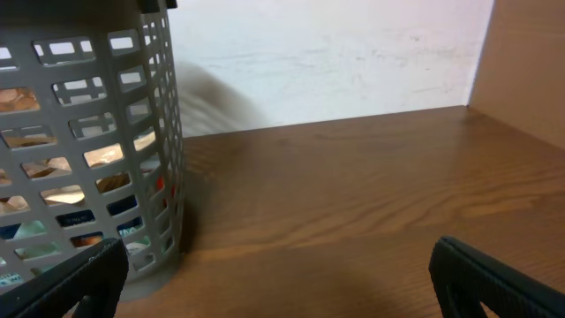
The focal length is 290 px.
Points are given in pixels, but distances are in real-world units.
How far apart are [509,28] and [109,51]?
69.8cm

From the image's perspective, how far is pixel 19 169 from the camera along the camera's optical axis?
0.176 metres

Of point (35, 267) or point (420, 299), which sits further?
point (420, 299)

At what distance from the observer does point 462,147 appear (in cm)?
50.8

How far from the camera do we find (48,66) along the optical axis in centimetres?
15.3

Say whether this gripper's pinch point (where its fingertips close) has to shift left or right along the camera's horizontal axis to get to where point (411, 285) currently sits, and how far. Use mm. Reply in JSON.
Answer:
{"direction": "right", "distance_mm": 130}

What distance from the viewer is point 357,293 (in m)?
0.275

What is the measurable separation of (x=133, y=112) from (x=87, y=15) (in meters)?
0.072

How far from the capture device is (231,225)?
14.54 inches

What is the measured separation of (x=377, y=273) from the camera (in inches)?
11.55

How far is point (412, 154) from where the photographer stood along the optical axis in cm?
50.0

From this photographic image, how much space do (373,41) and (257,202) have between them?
413 mm

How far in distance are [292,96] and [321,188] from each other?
26.0 centimetres

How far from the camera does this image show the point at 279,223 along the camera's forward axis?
14.46 inches

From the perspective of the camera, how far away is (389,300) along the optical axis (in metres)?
0.267

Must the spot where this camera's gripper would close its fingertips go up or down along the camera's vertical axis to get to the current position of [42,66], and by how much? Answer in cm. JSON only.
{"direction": "up", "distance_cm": 8.4}

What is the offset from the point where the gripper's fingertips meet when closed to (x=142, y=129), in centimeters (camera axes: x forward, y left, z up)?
(11.2, 9.9, 5.5)

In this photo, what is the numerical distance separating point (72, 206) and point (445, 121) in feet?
2.158

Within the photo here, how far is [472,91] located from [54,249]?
0.801 meters

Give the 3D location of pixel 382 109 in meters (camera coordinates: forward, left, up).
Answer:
(0.662, -0.238, 0.110)

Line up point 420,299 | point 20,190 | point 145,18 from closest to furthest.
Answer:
point 20,190
point 145,18
point 420,299

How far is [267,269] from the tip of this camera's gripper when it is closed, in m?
0.228

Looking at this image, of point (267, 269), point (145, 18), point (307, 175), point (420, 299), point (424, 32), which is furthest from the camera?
point (424, 32)

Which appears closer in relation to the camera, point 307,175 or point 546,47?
point 307,175

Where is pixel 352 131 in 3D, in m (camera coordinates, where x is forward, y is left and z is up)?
(0.596, -0.151, 0.055)

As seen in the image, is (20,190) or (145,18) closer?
(20,190)

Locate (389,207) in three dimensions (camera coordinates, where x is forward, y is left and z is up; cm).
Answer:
(38.2, -14.7, -6.6)
